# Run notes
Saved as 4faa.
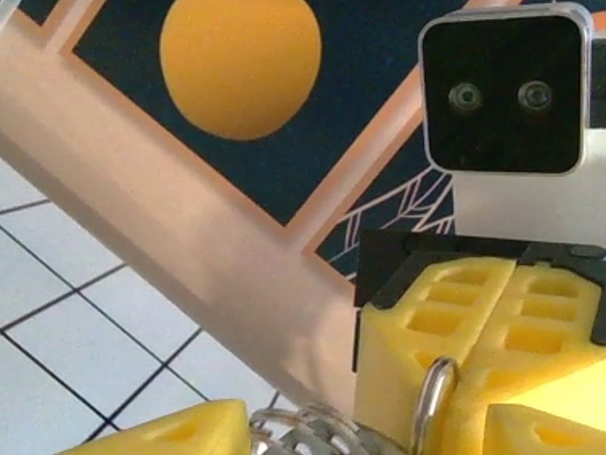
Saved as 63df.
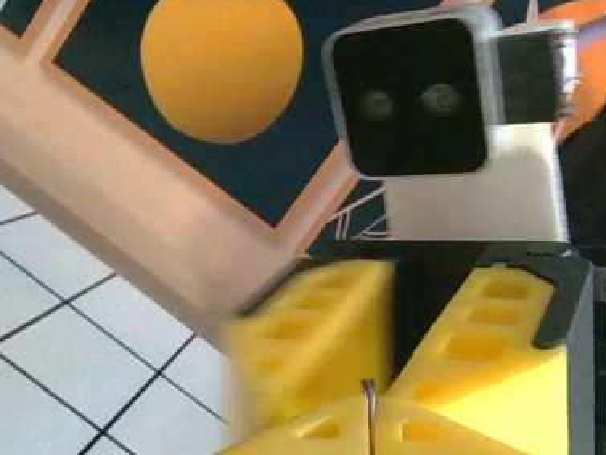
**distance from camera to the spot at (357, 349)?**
13.5 centimeters.

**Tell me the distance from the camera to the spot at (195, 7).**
67.8 centimeters.

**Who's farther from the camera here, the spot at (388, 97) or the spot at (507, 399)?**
The spot at (388, 97).

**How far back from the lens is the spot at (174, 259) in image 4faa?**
74.4 centimeters.

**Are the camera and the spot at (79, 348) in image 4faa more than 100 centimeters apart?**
No.

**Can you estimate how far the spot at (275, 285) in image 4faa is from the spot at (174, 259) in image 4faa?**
12.1 centimeters.

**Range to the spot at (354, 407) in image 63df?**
8.7 centimeters.

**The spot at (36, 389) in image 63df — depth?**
46.3 centimeters.

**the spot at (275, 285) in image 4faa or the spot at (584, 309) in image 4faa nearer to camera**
The spot at (584, 309) in image 4faa.

